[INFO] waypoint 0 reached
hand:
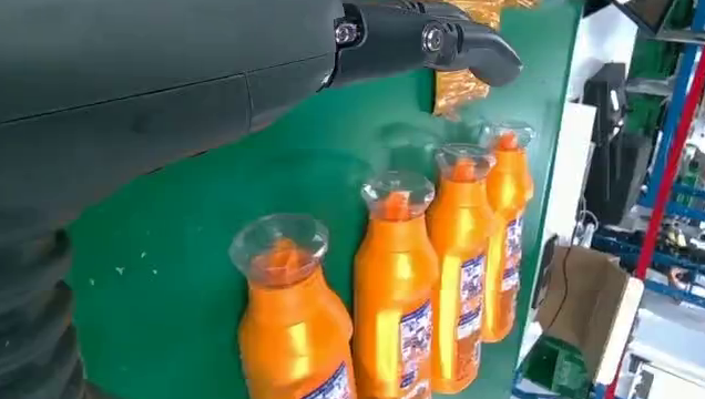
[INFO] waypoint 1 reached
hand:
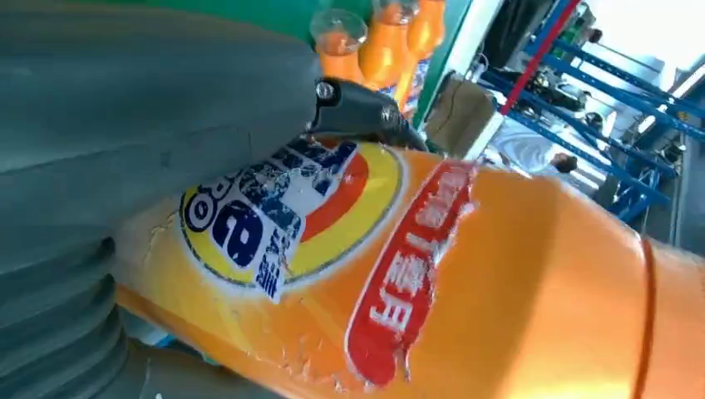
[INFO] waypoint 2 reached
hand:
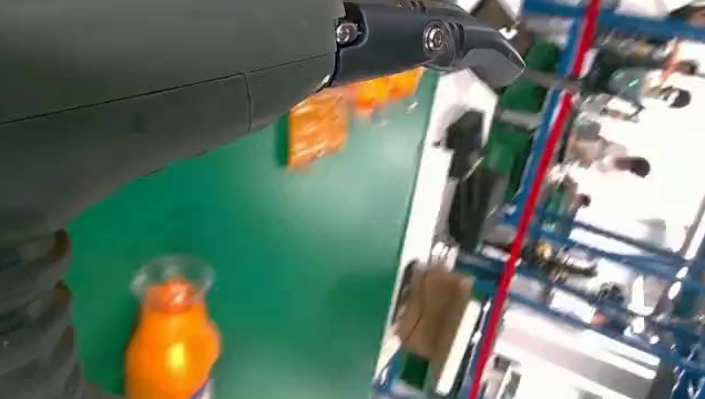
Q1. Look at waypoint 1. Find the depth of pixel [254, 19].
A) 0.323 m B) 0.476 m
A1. A

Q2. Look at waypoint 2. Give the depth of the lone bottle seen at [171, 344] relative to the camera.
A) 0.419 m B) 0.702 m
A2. A

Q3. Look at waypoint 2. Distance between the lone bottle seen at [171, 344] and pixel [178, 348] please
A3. 0.007 m.

